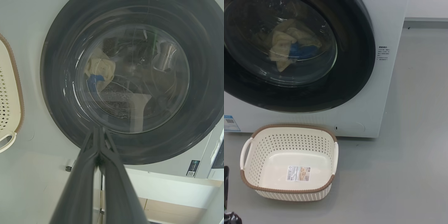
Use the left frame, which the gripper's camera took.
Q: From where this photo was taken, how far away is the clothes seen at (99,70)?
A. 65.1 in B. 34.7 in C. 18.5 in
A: C.
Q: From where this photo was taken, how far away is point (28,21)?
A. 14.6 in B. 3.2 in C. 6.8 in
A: A.
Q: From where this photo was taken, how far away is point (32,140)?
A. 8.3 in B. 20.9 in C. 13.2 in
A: B.
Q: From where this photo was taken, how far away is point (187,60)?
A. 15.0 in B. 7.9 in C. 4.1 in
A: A.
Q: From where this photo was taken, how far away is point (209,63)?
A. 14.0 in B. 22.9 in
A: A.
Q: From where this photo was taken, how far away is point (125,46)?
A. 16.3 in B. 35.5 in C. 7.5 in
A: A.
